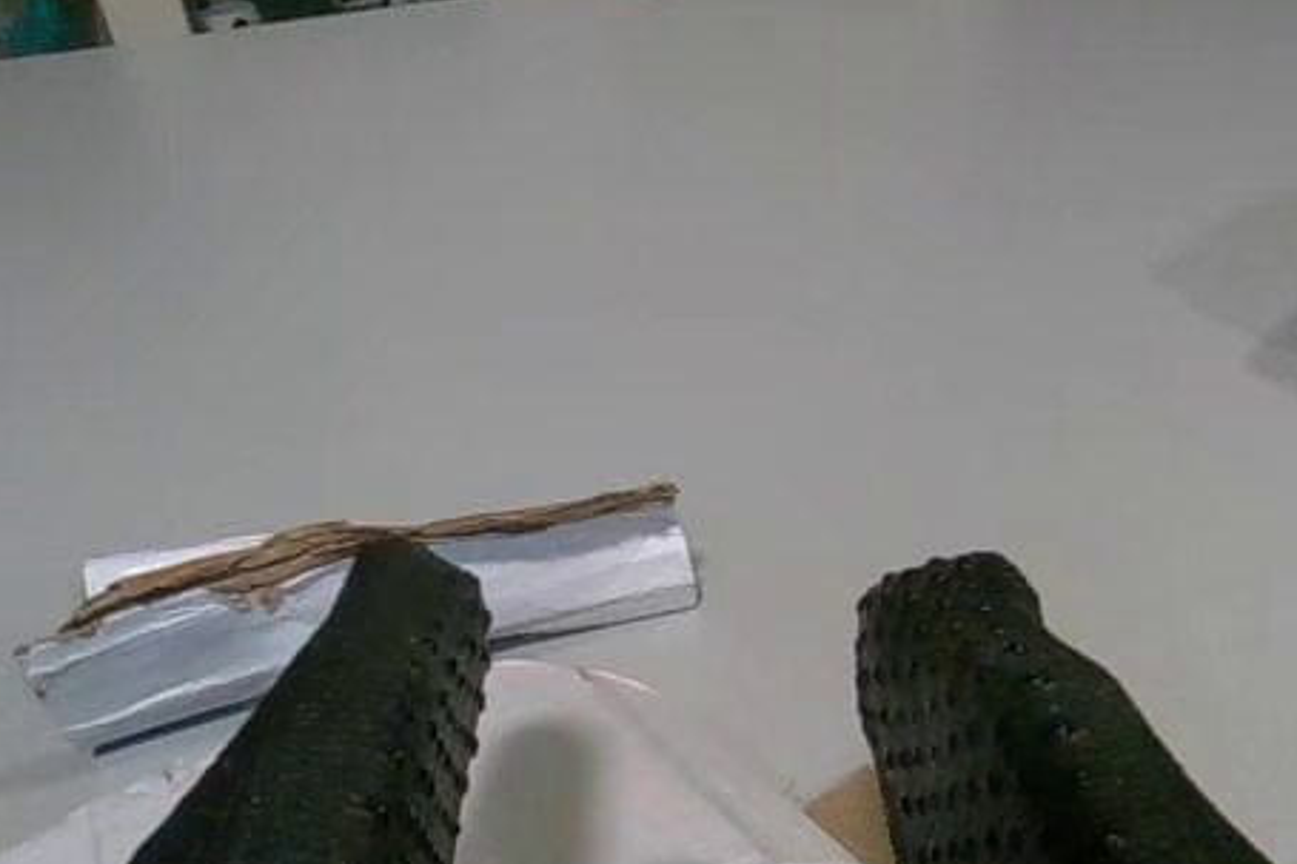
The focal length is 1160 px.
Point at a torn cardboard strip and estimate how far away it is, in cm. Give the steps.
Pixel: (183, 634)
Endpoints: (24, 671), (676, 516)
Span in the image = sqrt((676 - 24)**2 + (671 - 516)**2) = 670 px
True span ~ 9.9 cm
Distance = focal length * true span / span in the image = 1160 * 9.9 / 670 = 17.1 cm
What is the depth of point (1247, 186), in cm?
26.6
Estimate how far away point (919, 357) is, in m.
0.22
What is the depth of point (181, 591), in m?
0.17
